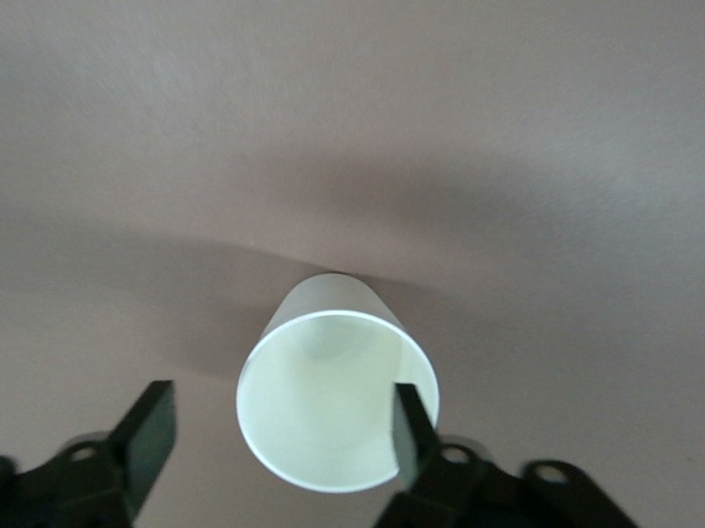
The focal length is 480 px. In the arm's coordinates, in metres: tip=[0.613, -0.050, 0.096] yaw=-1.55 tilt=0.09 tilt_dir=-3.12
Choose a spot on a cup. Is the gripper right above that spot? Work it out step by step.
Cup: at (324, 367)
Spot straight below the gripper: (293, 318)
Offset right in the picture ≈ 0.016 m
Offset up in the picture ≈ -0.027 m
Picture right, in the arm's axes = (cos(yaw), sin(yaw)) = (cos(-1.55), sin(-1.55)) = (0.021, -1.000)
Picture up, in the arm's axes = (-sin(yaw), cos(yaw)) = (1.000, 0.021)
Move = offset right × picture right + offset up × picture up = 0.016 × (0.021, -1.000) + (-0.027) × (1.000, 0.021) = (-0.027, -0.017) m
New position = tip + move = (0.613, -0.050) + (-0.027, -0.017) = (0.586, -0.067) m
Length of the move = √((-0.027)² + (-0.017)²) = 0.032 m
Lined up (within 0.02 m)? 0.032 ≥ 0.02, so no
